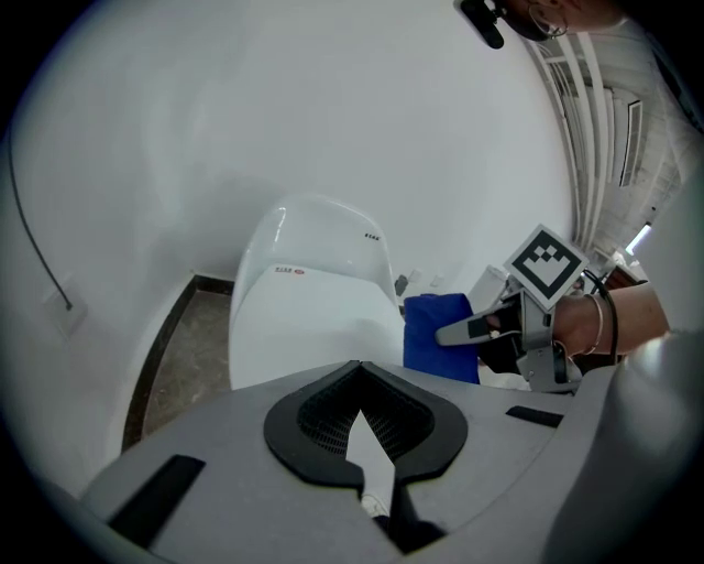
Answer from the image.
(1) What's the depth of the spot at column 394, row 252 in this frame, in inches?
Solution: 36.0
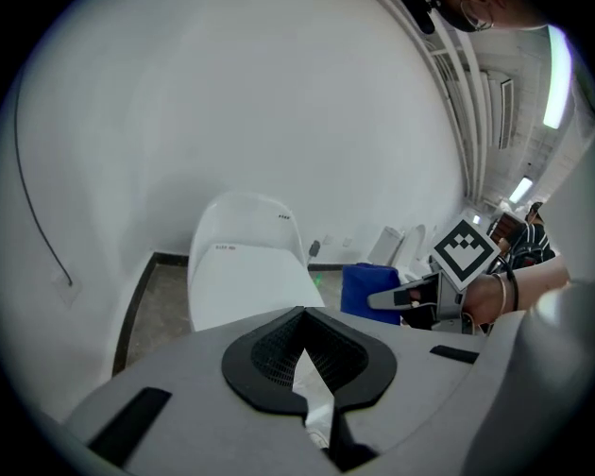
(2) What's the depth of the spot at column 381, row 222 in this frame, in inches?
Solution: 52.4
